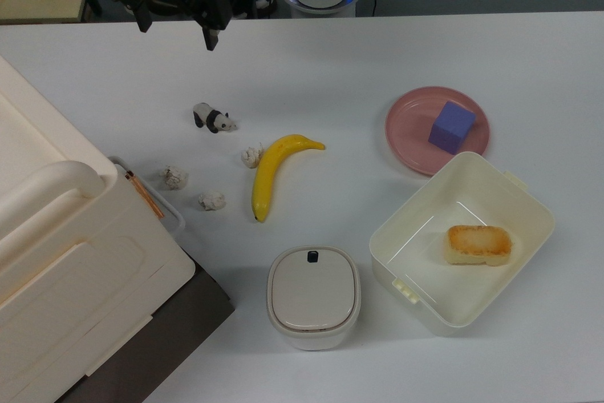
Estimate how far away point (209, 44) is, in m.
0.646
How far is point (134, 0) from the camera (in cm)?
61.4
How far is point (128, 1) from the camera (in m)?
0.617
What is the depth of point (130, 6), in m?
0.623
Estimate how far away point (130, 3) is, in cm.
61.8
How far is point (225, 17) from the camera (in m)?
0.614
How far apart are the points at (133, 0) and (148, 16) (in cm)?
4.2
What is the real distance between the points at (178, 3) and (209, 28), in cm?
4.4
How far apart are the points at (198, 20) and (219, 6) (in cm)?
3.9
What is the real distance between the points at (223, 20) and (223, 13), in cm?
1.1
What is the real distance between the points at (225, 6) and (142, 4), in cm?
11.9
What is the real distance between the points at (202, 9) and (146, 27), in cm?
9.5
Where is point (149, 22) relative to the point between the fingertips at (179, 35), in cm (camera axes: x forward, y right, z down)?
-0.1, -3.9, -1.7
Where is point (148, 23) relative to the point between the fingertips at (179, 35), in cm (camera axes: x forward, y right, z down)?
-0.3, -4.0, -1.5
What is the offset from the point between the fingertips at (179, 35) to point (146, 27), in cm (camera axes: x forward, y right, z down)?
-0.4, -4.2, -0.9
